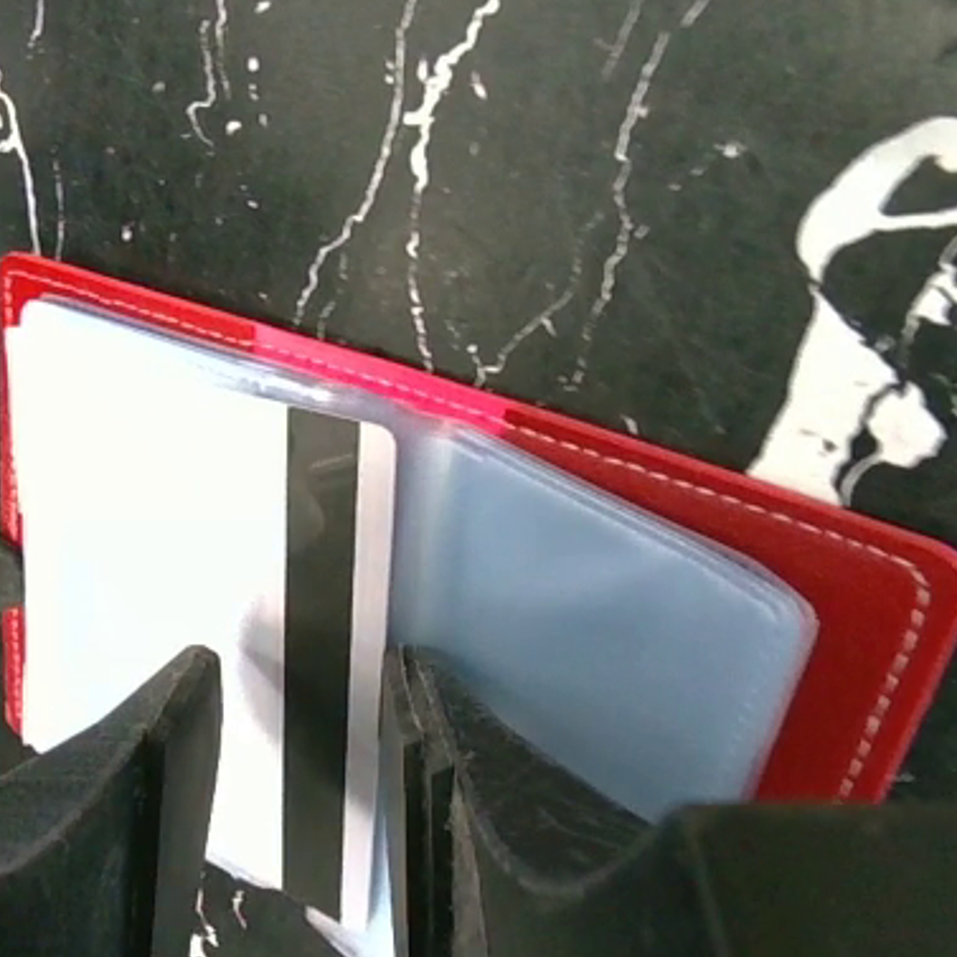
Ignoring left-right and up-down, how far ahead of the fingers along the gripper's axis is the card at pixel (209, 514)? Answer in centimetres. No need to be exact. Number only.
2

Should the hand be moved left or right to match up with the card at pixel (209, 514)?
left

